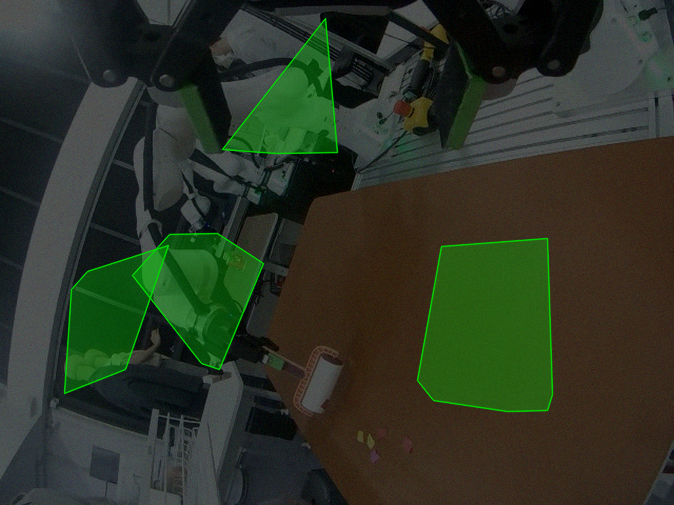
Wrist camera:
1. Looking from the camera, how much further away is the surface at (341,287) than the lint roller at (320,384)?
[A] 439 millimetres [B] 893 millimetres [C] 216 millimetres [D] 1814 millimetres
C
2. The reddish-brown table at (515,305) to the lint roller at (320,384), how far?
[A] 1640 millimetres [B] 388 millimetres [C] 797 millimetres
B
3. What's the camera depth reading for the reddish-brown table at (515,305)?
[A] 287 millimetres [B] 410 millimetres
B
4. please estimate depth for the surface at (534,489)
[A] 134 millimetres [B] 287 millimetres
B
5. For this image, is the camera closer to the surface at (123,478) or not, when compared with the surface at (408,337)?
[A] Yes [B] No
B
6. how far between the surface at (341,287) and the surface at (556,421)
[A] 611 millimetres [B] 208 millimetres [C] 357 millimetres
A
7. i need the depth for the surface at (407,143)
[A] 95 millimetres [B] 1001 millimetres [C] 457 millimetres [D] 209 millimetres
B
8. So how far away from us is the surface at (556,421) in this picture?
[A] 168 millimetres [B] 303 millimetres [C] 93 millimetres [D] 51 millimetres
B
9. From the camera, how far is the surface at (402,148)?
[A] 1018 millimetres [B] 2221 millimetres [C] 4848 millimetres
A
